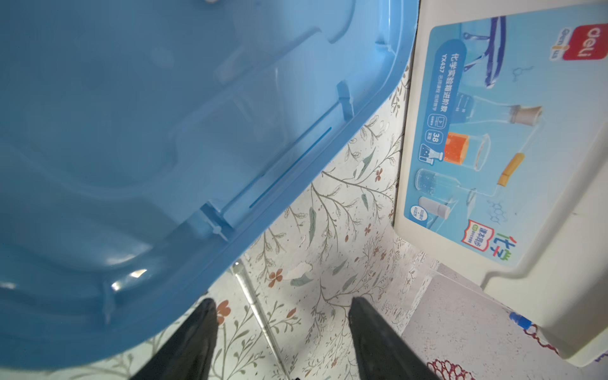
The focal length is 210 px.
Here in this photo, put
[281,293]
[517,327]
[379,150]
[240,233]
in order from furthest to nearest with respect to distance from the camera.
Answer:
[517,327]
[379,150]
[281,293]
[240,233]

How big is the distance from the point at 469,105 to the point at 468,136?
23mm

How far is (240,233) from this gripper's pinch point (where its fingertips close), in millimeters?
41

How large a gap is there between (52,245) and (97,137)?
3.8cm

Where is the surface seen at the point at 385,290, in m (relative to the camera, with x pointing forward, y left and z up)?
(0.376, -0.176, -0.170)

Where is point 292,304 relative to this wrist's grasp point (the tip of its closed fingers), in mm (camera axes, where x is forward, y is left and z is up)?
(96, -7, -47)

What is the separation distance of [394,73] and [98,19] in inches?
6.42

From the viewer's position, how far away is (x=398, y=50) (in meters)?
0.153

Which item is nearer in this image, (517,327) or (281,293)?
(281,293)

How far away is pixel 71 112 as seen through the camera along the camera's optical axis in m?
0.064

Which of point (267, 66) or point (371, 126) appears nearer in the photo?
point (267, 66)

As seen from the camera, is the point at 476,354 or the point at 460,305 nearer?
the point at 476,354

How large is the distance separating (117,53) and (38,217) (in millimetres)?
54

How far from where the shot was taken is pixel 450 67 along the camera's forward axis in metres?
0.161

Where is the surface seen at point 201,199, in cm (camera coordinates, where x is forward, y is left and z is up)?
(9.8, 3.9, -0.5)

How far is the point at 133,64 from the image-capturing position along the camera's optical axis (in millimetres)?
69

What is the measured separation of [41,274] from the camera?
0.072m

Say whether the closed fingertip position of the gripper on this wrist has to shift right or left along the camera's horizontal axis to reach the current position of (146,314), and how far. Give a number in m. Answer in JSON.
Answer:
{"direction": "left", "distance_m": 0.060}

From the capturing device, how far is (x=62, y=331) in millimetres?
75

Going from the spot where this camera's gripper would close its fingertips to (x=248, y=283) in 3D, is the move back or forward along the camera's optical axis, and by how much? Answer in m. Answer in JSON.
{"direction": "forward", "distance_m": 0.051}

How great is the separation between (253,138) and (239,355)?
0.156m

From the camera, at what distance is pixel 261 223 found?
0.116 metres

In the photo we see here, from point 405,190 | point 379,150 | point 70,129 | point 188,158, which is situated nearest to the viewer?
point 70,129

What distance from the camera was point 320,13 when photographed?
108 mm

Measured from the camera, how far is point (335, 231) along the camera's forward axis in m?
0.198

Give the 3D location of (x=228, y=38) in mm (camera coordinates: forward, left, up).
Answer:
(84, 23, 55)

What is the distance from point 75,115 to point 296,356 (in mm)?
264
